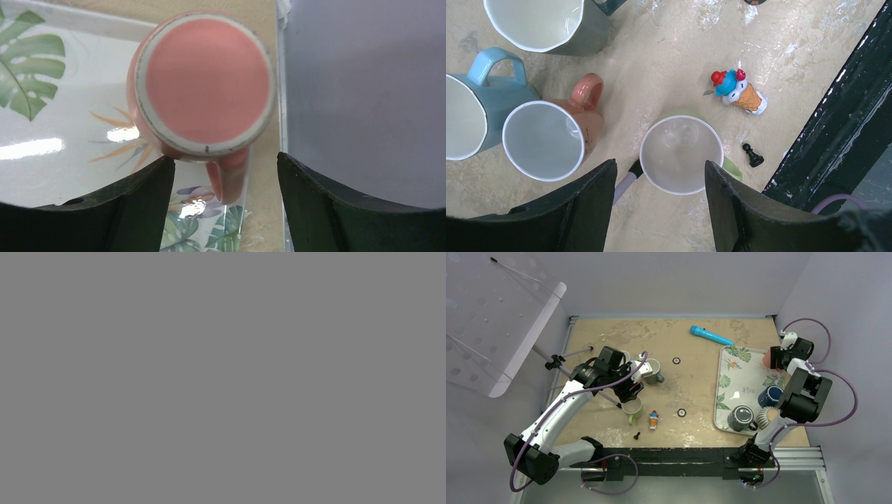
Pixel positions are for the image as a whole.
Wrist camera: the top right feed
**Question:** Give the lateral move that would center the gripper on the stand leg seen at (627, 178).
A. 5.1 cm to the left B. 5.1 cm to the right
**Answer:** A.

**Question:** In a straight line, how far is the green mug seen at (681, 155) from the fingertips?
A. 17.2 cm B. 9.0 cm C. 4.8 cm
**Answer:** A.

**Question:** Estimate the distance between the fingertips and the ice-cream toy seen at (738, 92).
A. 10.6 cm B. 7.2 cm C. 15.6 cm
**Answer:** C.

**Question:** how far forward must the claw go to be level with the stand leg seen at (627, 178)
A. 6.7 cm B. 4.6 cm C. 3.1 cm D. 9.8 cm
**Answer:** A.

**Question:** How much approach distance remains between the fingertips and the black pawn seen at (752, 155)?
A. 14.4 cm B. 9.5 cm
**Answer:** B.

